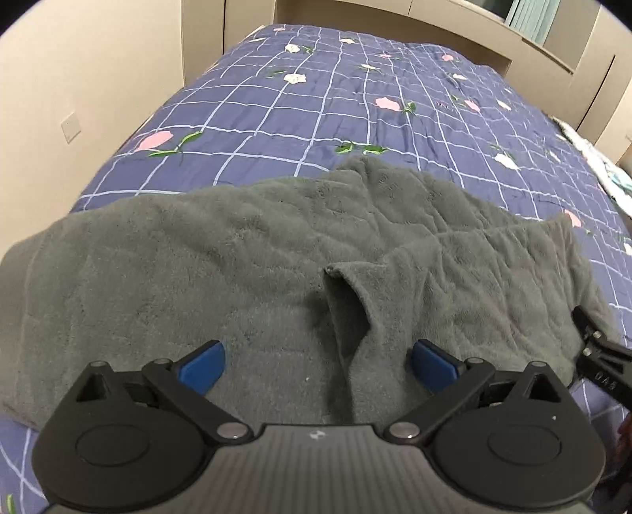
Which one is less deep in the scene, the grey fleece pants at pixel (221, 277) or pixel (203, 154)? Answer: The grey fleece pants at pixel (221, 277)
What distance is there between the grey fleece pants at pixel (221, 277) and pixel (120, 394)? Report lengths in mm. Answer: 105 mm
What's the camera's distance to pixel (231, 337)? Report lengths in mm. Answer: 156 mm
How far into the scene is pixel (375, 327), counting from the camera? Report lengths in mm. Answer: 138 mm
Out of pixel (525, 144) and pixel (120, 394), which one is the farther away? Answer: Pixel (525, 144)
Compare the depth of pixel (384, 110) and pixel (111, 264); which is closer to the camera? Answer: Pixel (111, 264)
